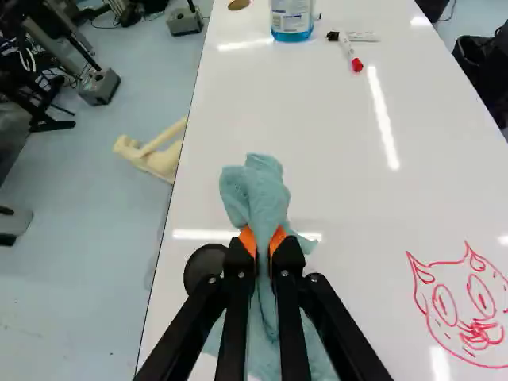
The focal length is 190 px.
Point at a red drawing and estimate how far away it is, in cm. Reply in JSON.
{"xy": [465, 310], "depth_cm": 22.9}
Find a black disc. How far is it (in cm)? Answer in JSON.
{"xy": [204, 268], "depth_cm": 28.4}
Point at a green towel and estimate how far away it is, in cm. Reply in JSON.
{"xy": [259, 195], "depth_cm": 16.6}
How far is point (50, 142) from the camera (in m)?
1.720
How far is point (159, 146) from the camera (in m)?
1.146
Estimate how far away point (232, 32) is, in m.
0.546
